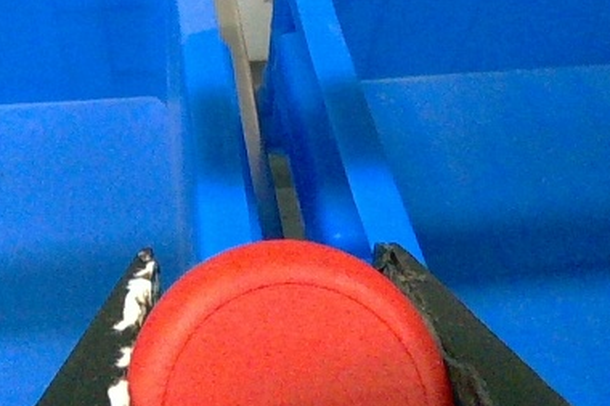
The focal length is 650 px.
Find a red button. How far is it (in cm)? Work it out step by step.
Location: (291, 373)
Edge pixels: (130, 366), (445, 366)
Span in pixels = 445 − 130 = 315 px
Physical span ≈ 3.4 cm
Depth = focal length × physical span ÷ span in pixels = 650 × 3.4 ÷ 315 = 7.0 cm
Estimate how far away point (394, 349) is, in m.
0.07
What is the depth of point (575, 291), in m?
0.36
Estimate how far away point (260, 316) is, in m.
0.07
